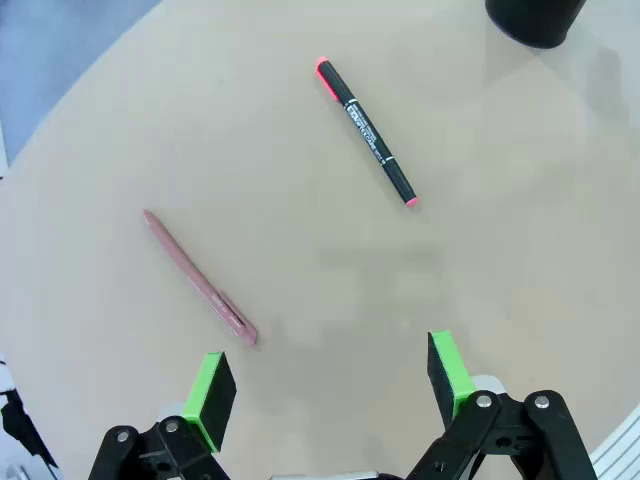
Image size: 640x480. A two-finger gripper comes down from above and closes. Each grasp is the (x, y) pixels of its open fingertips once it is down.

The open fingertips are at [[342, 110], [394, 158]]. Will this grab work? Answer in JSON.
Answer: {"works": false, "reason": "too_narrow"}

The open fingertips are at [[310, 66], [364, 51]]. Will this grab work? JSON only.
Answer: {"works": false, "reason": "off_balance"}

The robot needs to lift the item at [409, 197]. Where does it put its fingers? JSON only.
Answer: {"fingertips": [[344, 137], [382, 117]]}

